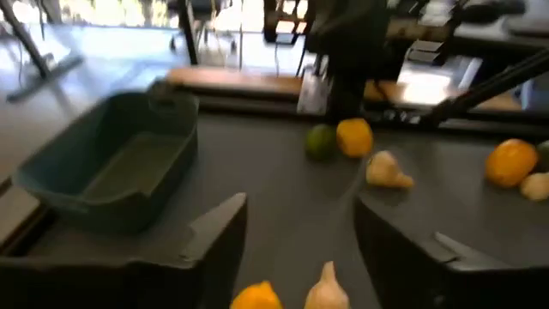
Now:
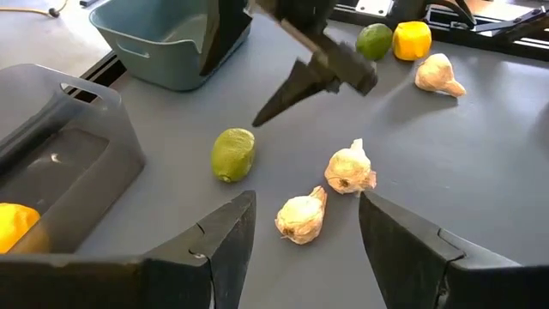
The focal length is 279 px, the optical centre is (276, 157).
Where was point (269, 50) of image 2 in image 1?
[222, 164]
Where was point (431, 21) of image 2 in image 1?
[365, 112]
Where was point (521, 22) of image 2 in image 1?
[437, 110]
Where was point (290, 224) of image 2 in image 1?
out of view
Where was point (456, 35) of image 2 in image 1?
[390, 124]
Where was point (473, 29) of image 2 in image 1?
[403, 118]
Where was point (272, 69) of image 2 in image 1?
[228, 188]
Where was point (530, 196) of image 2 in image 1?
hidden
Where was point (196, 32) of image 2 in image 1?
[142, 156]
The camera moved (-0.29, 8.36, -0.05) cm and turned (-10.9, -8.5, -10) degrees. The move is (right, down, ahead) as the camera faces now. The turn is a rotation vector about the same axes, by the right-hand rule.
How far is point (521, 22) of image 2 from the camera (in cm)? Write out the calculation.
Match in image 1: (437, 110)
Lens distortion: small
With the camera's turn undone = (437, 110) rotated by (10.9, 8.5, 10) degrees = (519, 83)
Disparity in y = 83 − 22 = 61 px
Pixels from centre = 83 − 157 = -74 px
Depth = (focal length × move down − pixels from centre × move ahead) / disparity = (279 × 8.36 − (-74) × (-0.05)) / 61 = (2332.44 − 3.7) / 61 = 2328.74 / 61 = 38.2 cm
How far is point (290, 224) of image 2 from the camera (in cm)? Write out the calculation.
Match in image 1: out of view, so can't triangulate
Estimated depth ≈ 22.6 cm
